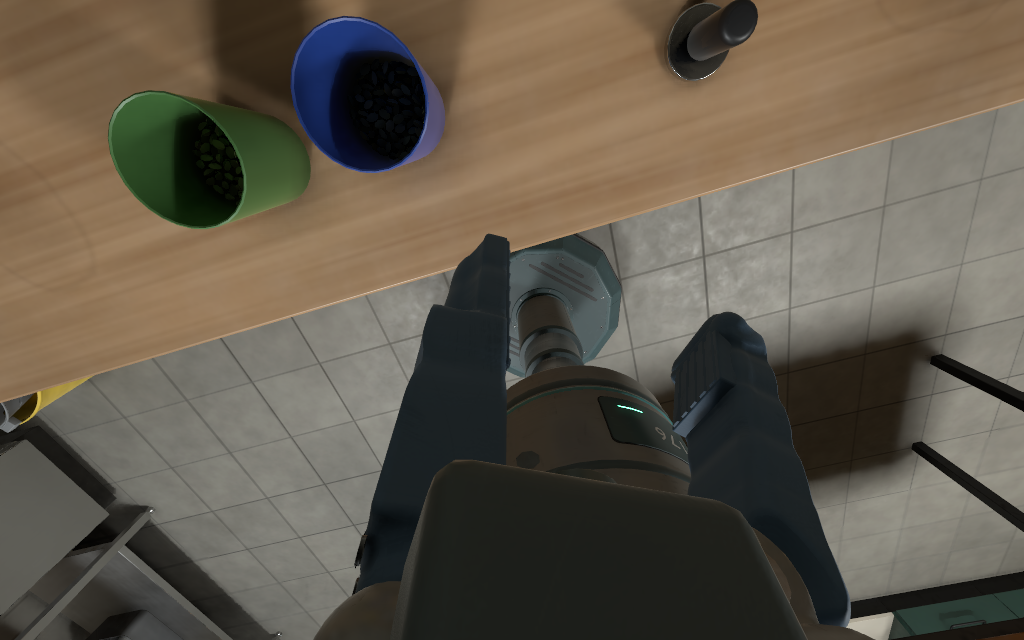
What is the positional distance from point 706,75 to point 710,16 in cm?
4.8

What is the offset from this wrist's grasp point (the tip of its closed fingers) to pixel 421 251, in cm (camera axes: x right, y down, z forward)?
(-8.6, -5.0, 22.2)

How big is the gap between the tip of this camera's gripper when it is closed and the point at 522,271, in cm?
97.0

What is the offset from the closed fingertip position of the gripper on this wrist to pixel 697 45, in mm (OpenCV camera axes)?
(144, -188, 129)

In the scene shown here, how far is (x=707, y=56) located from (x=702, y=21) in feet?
0.076

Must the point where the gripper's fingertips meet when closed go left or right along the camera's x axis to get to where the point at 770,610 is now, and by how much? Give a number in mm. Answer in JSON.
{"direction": "right", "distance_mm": 25}

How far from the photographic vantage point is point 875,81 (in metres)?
0.317

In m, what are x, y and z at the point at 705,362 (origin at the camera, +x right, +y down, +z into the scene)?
(0.068, 0.015, 0.130)

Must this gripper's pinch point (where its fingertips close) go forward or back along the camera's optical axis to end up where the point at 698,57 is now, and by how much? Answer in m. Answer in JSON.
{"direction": "forward", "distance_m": 0.140}

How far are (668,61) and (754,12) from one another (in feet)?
0.222

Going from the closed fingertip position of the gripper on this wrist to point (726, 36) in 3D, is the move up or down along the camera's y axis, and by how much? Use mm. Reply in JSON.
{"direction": "up", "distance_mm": 172}

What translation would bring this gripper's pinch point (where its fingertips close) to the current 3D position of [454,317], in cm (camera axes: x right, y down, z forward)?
(-1.0, 1.8, -5.9)

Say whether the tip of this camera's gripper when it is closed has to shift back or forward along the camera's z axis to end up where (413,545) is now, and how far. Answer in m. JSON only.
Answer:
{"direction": "back", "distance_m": 0.117}

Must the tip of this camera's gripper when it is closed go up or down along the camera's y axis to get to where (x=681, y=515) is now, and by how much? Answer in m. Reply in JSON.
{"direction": "down", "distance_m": 0.036}

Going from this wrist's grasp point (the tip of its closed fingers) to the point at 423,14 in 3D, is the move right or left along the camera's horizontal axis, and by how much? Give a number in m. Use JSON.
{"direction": "left", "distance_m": 0.065}

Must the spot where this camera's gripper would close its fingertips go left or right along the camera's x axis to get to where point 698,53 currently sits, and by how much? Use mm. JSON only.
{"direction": "right", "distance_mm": 148}

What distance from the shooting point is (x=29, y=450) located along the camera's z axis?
145.8 centimetres

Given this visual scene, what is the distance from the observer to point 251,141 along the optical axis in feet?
0.842

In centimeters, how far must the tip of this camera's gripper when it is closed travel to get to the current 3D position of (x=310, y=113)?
19.8

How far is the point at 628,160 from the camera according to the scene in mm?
340
